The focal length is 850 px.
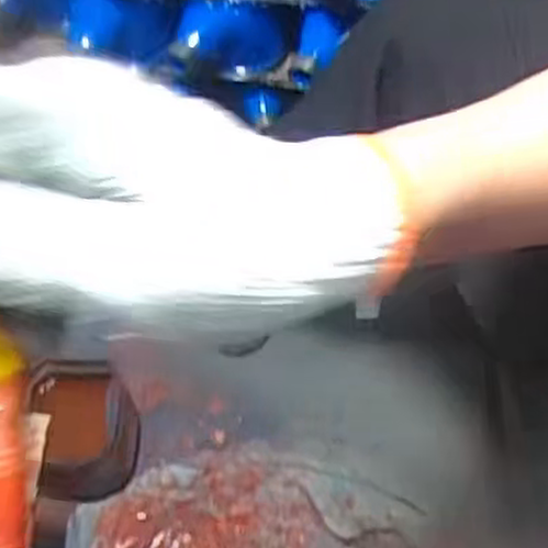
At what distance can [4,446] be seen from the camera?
0.726 ft

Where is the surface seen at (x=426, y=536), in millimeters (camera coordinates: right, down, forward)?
(123, 209, 678)

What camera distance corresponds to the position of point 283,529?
2.272ft

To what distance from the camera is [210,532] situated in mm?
696

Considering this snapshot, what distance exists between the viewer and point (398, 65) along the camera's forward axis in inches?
18.12

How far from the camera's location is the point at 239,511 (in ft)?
2.30

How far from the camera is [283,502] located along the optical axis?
0.70 metres

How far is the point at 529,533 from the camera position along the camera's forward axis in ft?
2.23

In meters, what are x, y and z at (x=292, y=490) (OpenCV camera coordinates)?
(0.017, 0.178, 0.707)

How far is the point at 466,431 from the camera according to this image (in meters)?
0.71

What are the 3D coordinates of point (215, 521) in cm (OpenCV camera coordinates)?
(-4.6, 20.0, 70.0)

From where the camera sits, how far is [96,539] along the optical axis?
68.9 centimetres
